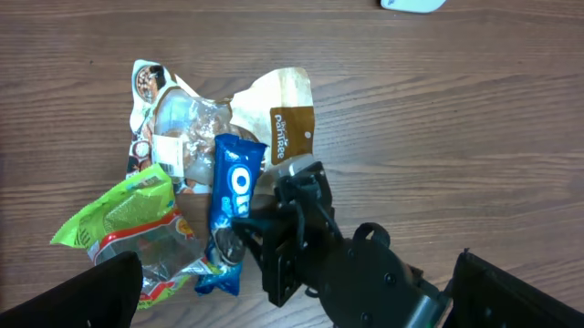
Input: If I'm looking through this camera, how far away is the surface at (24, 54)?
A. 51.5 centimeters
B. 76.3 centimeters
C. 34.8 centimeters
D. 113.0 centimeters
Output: C
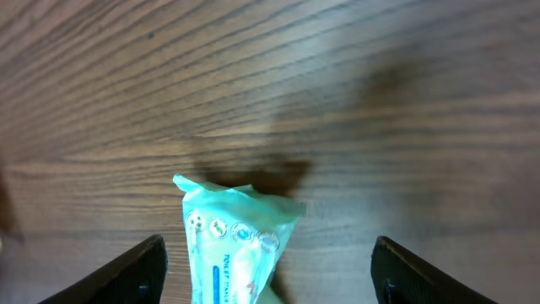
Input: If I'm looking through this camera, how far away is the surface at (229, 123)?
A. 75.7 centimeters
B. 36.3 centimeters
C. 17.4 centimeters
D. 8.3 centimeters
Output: C
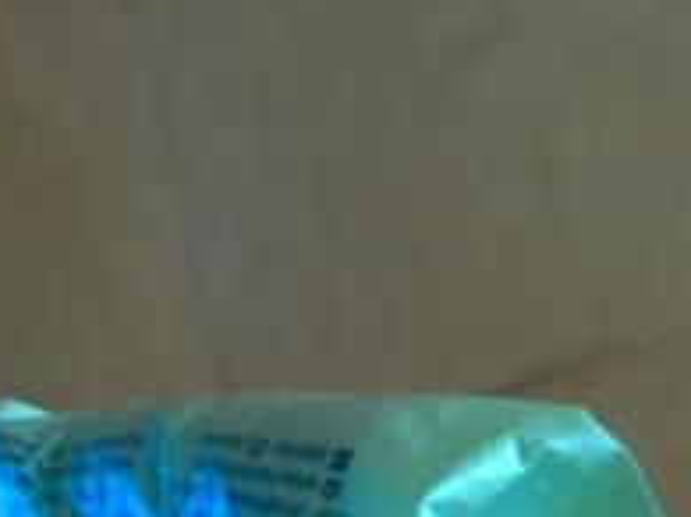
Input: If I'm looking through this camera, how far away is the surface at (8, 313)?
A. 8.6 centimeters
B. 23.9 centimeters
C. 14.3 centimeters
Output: B
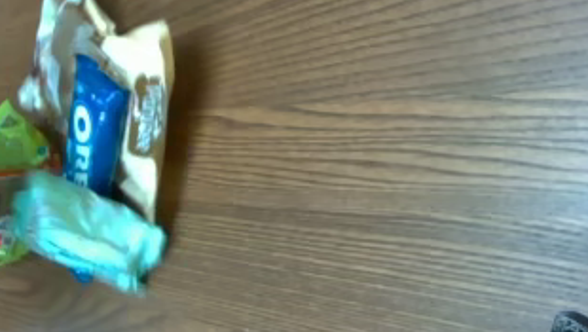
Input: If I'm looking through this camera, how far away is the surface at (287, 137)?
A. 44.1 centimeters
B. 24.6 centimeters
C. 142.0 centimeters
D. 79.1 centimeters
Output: A
